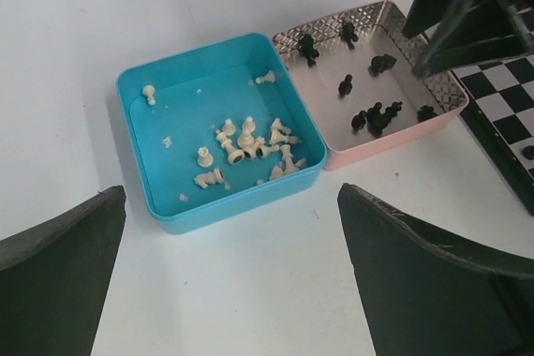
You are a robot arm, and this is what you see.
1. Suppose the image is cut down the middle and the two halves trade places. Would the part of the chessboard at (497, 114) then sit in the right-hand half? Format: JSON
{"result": "no"}
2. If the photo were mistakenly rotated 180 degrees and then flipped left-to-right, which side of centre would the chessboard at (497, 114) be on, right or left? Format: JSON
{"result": "right"}
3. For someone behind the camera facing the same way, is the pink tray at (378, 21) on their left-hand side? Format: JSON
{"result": "no"}
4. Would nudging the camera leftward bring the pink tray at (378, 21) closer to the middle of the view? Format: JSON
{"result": "no"}
